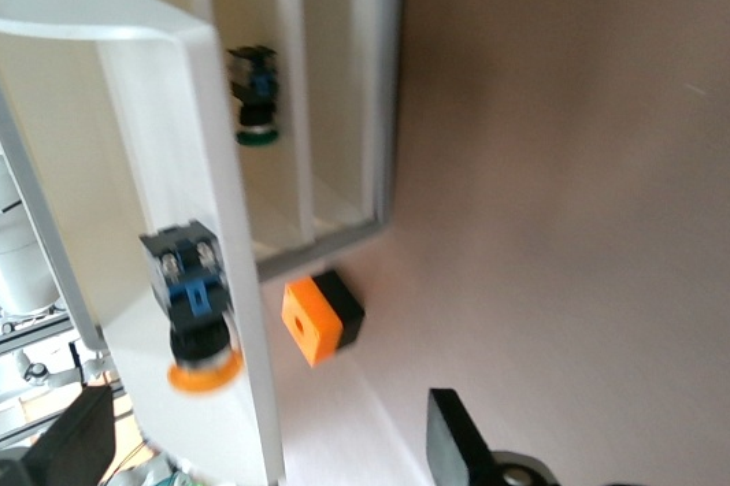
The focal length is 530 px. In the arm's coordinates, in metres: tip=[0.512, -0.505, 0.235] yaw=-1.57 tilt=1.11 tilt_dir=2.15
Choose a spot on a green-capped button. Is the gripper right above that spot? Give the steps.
Green-capped button: at (255, 100)
Spot straight below the gripper: (693, 195)
Error right in the picture ≈ -0.278 m
Error up in the picture ≈ -0.020 m (measured in the arm's xy plane; from this camera angle, the point appears above the landing spot)
Picture right, in the arm's axes = (cos(yaw), sin(yaw)) = (cos(-1.57), sin(-1.57)) = (0.001, -1.000)
Picture up, in the arm's axes = (-sin(yaw), cos(yaw)) = (1.000, 0.001)
Move = error right × picture right + error up × picture up = -0.278 × (0.001, -1.000) + (-0.020) × (1.000, 0.001) = (-0.020, 0.278) m
Target = tip + move = (0.512, -0.505) + (-0.020, 0.278) = (0.492, -0.227) m
Distance to move = √((-0.020)² + 0.278²) = 0.279 m
Lined up (within 0.02 m)? 0.279 ≥ 0.02, so no
